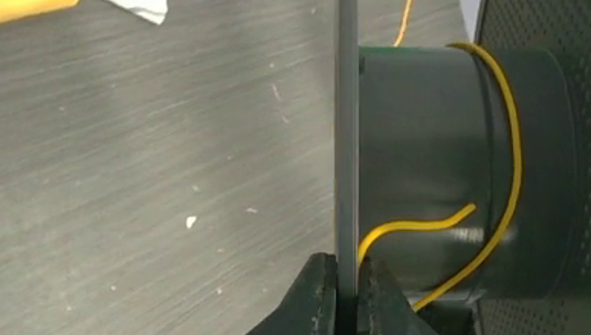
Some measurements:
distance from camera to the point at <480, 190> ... 16.2 centimetres
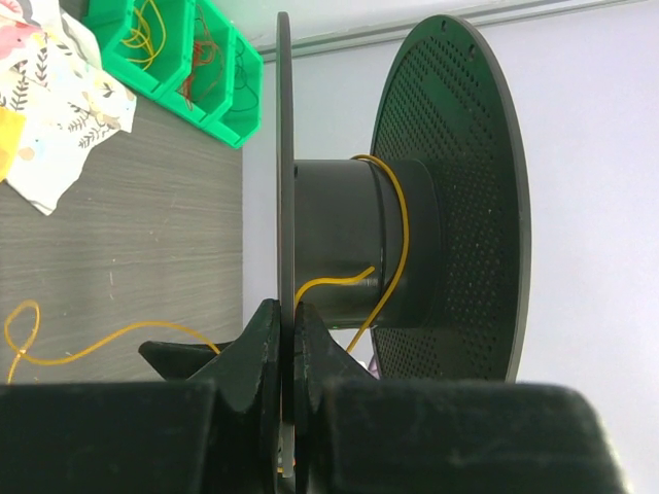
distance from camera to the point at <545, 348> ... 82.3 centimetres
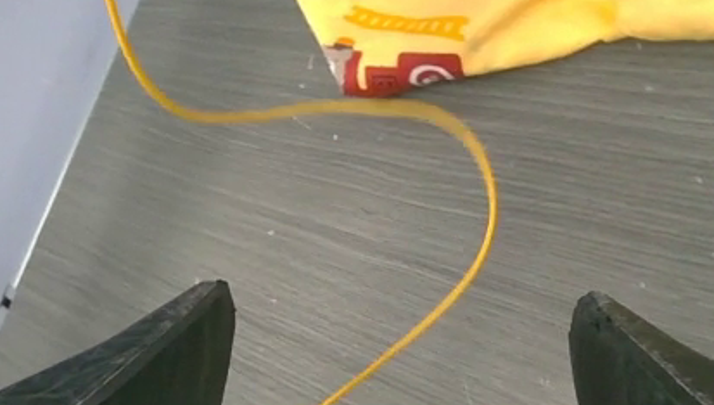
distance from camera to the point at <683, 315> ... 30.9 centimetres
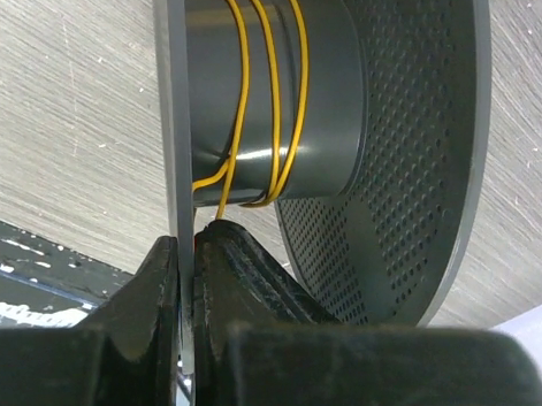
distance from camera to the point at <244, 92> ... 15.3 centimetres
